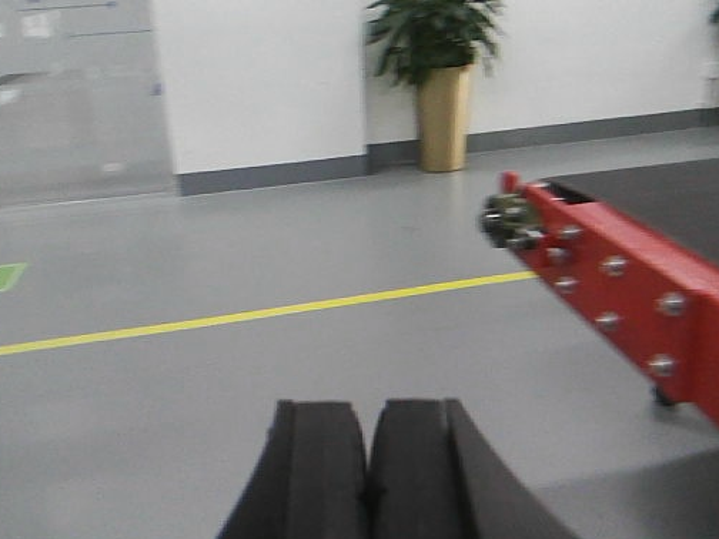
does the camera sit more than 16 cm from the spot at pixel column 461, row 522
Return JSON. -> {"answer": false}
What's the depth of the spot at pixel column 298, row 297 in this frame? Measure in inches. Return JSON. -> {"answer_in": 96.4}
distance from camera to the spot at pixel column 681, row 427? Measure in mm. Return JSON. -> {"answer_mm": 395}
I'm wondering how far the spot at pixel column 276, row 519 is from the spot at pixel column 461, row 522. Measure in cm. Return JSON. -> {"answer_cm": 2.6}
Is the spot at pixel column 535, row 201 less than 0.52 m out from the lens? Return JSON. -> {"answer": false}
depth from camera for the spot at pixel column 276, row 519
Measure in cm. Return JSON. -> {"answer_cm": 10.0}
